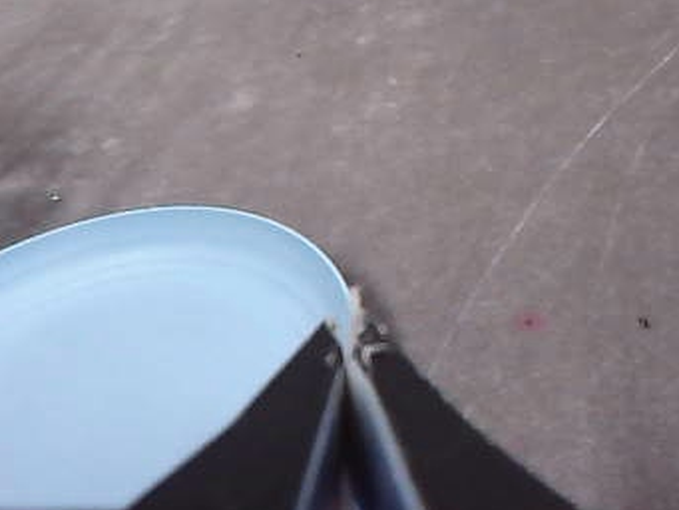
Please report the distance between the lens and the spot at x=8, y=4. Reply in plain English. The spot at x=8, y=4 has a depth from the camera of 28.8 in.
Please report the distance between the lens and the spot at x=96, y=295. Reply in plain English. The spot at x=96, y=295 has a depth from the camera of 14.4 in.
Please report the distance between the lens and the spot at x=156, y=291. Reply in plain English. The spot at x=156, y=291 has a depth from the camera of 14.2 in.
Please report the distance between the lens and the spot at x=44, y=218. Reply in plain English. The spot at x=44, y=218 has a depth from the camera of 17.3 in.
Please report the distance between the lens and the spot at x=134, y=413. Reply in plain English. The spot at x=134, y=413 has a depth from the camera of 12.3 in.
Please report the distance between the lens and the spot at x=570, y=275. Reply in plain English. The spot at x=570, y=275 has a depth from the camera of 12.9 in.
